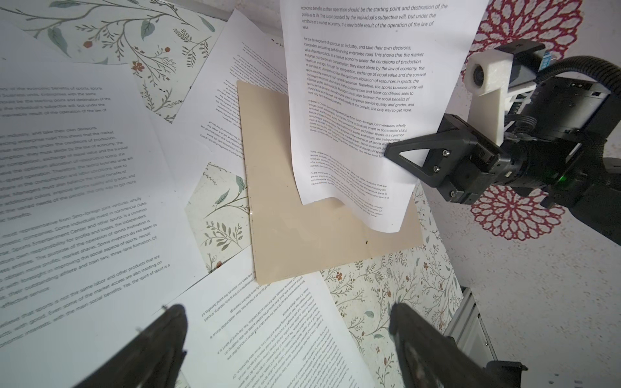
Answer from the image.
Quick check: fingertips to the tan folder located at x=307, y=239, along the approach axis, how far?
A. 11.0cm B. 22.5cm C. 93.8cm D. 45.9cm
B. 22.5cm

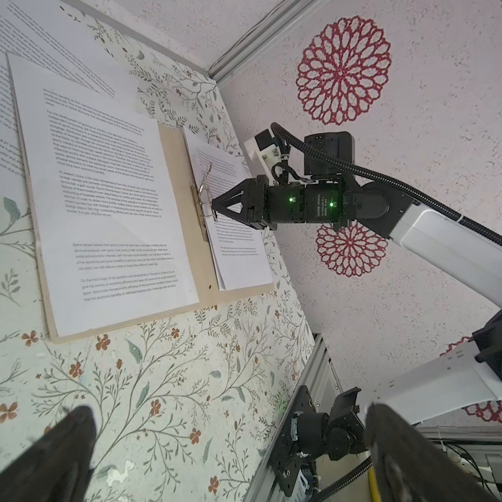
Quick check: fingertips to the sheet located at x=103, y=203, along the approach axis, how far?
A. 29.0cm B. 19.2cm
A. 29.0cm

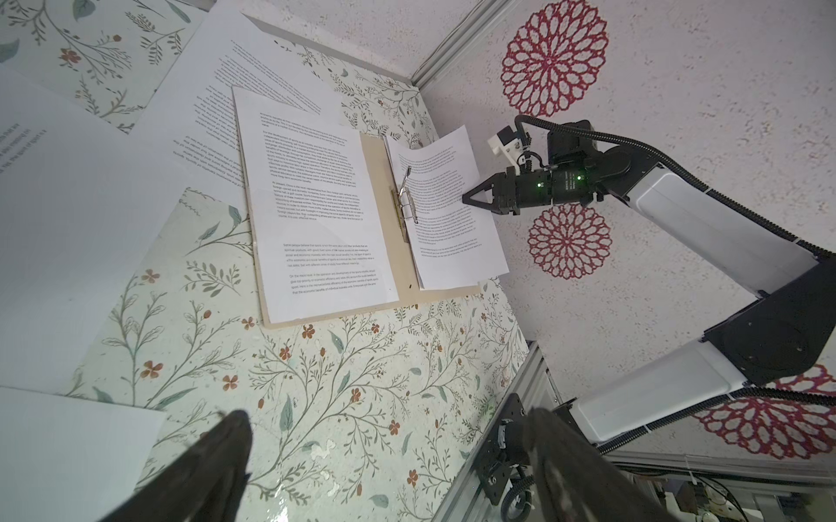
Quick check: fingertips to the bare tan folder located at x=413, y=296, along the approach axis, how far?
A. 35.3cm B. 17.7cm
A. 35.3cm

